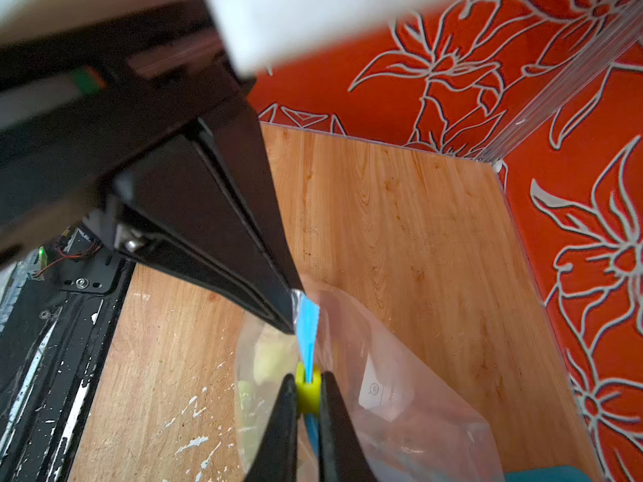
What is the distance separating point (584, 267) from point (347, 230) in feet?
1.379

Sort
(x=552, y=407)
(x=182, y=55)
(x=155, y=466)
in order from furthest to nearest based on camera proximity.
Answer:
1. (x=552, y=407)
2. (x=155, y=466)
3. (x=182, y=55)

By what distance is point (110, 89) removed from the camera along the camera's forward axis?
5.9 cm

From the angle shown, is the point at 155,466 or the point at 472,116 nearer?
the point at 155,466

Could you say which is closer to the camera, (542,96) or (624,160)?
(624,160)

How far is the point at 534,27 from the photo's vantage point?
1.538 ft

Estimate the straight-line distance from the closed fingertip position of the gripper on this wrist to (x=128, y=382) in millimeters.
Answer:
352

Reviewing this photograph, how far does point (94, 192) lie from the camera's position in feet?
0.192

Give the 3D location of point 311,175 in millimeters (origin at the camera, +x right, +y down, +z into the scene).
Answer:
(-21, -122, 532)

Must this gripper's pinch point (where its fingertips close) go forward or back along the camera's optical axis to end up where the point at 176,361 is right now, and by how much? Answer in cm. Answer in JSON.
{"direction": "forward", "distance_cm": 25.6}

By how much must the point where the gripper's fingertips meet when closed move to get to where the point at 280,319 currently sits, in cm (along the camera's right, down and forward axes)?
(-1.1, -1.9, 1.1)

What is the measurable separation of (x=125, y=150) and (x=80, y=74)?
1.9 centimetres

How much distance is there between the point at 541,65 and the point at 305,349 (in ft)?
2.295

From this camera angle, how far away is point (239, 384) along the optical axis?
0.355m

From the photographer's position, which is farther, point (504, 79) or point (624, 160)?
point (504, 79)

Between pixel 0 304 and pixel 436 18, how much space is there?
2.461 feet

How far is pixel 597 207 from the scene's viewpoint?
1.609 ft

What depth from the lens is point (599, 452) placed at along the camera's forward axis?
458 mm

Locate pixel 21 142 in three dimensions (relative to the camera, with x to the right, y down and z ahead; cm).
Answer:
(-5.6, -1.7, 4.7)

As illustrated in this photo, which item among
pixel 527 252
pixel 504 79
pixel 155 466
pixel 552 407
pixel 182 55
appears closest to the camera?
pixel 182 55

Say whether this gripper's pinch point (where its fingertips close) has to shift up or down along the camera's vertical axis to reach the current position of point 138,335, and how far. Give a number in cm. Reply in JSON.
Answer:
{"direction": "down", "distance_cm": 7.0}

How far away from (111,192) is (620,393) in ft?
2.204

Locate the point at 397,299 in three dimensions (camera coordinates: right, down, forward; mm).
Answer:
(127, 91, 467)

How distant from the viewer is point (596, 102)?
0.508m

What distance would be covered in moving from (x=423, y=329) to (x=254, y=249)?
436mm

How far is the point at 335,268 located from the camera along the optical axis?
0.464m

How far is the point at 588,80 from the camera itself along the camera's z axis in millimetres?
517
